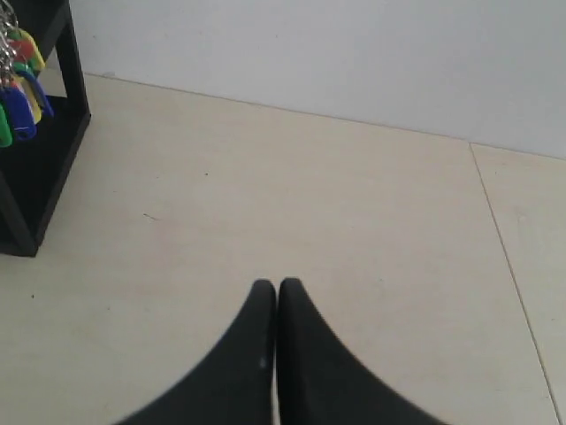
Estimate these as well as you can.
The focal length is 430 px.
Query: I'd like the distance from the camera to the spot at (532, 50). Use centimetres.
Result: 60.5 centimetres
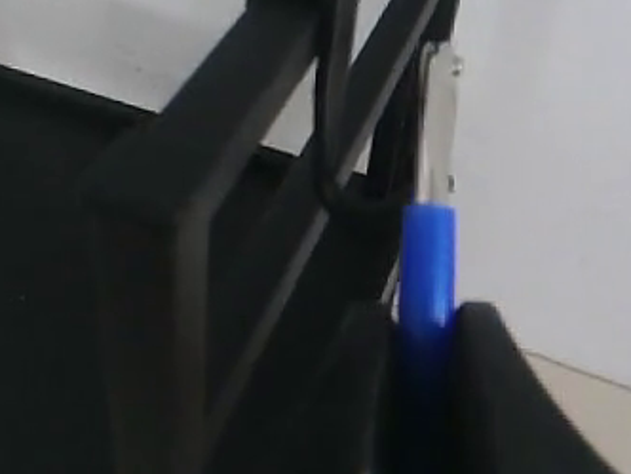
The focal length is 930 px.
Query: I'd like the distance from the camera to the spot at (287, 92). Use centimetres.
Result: 13.2 centimetres
